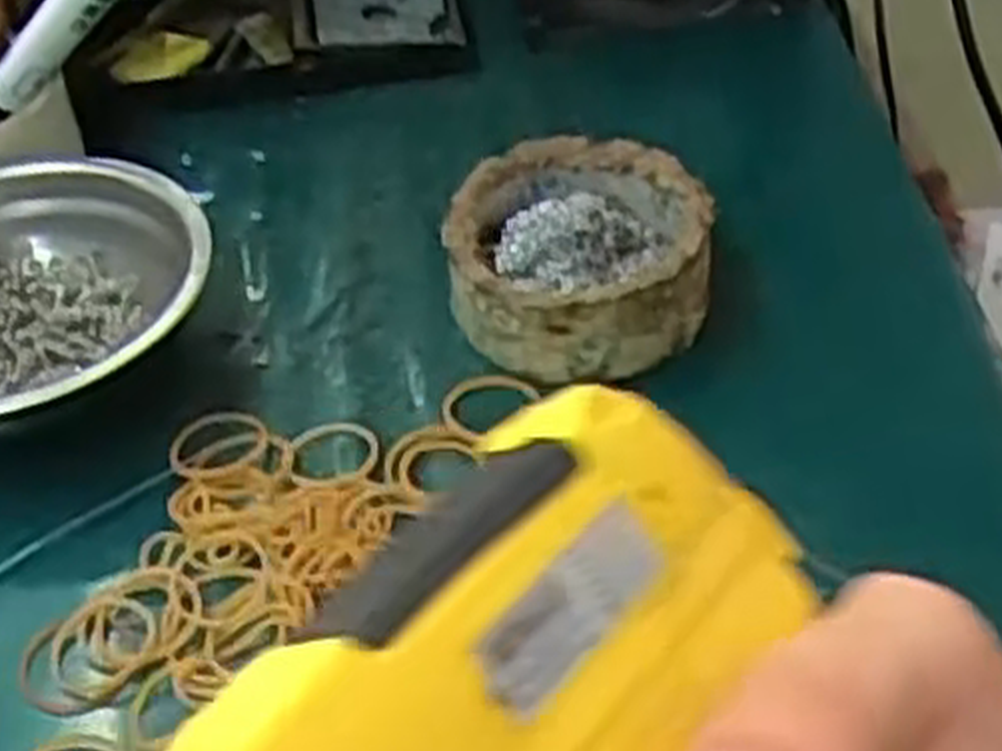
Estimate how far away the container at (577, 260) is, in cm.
46.5
